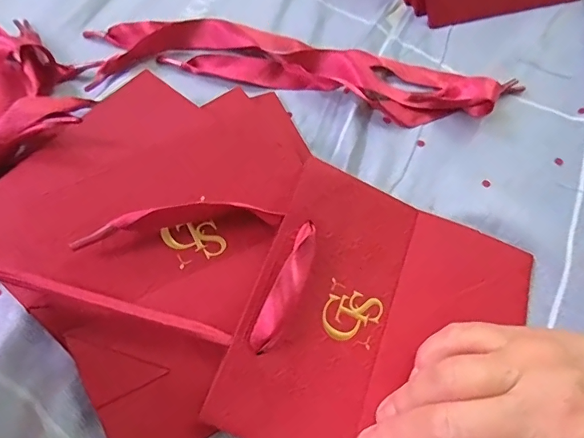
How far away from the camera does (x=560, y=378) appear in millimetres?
169

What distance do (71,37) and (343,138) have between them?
21.8cm

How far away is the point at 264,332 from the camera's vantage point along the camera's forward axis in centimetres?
20.0

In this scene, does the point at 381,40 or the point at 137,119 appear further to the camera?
the point at 381,40

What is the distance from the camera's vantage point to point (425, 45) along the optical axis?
331 mm

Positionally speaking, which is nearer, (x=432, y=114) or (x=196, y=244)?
(x=196, y=244)

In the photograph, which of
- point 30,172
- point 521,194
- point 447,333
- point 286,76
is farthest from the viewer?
point 286,76

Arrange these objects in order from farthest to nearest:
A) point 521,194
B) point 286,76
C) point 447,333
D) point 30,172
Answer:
1. point 286,76
2. point 521,194
3. point 30,172
4. point 447,333

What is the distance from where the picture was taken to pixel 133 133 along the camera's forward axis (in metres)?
0.258

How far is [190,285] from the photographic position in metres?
0.215

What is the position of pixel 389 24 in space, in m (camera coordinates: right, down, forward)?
(0.076, -0.151, 0.341)

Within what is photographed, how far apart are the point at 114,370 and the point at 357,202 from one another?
0.474ft

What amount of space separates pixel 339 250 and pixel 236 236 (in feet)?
0.176

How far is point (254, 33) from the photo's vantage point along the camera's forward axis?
0.309 metres

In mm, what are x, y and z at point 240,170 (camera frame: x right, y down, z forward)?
(-28, -27, 243)

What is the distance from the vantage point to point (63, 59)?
31.7 centimetres

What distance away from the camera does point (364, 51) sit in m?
0.319

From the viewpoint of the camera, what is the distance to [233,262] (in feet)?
0.733

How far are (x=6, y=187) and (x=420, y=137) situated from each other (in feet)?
0.813

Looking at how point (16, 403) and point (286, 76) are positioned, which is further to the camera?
point (286, 76)

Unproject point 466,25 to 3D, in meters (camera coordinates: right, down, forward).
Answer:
(0.136, -0.150, 0.340)

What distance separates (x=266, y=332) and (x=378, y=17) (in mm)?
262

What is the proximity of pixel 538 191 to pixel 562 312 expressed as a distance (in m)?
0.078
